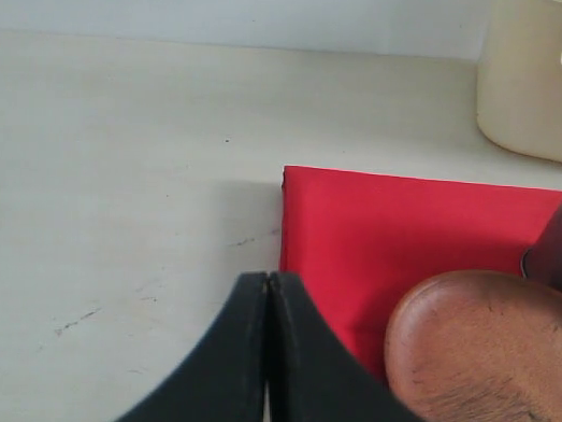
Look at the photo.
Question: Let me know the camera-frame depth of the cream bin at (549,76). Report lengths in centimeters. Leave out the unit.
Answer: 43.6

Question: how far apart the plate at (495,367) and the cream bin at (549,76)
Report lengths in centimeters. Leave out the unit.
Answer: 25.9

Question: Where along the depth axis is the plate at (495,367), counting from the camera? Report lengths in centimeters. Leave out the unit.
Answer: 29.9

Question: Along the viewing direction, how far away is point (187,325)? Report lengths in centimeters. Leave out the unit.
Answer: 32.6

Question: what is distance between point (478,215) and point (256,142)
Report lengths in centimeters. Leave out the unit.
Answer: 20.2

